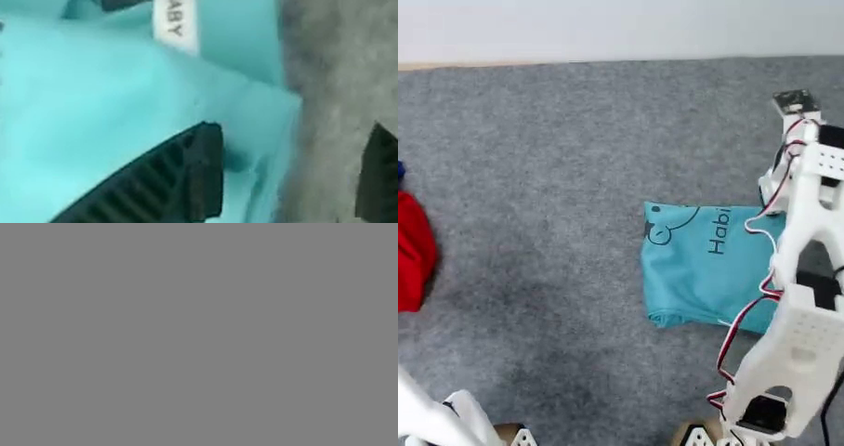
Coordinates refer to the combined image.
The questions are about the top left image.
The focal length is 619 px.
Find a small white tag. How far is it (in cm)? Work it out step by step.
Pixel: (171, 18)
Opposite edges: (153, 25), (197, 23)
Size in the image = sqrt((197 - 153)**2 + (25 - 23)**2) = 44 px
Physical size ~ 1.0 cm
Distance from the camera = focal length * physical size / size in the image = 619 * 1.0 / 44 = 14.1 cm
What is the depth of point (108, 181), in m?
0.108
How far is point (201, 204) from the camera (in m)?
0.120
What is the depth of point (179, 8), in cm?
14.3
